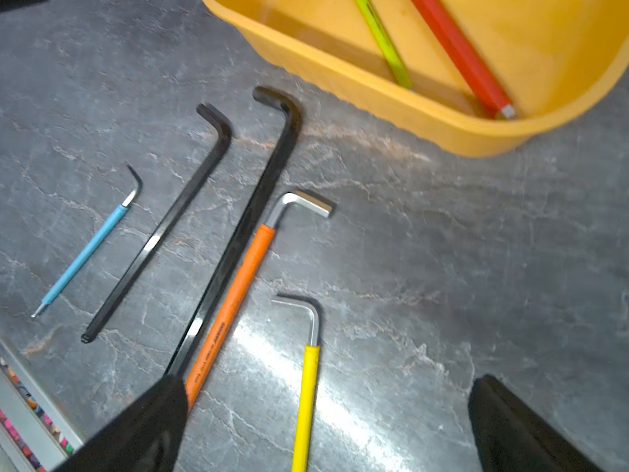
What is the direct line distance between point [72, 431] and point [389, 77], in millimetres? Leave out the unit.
355
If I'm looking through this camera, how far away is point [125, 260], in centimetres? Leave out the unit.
26.1
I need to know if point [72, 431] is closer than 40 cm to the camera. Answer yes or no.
yes
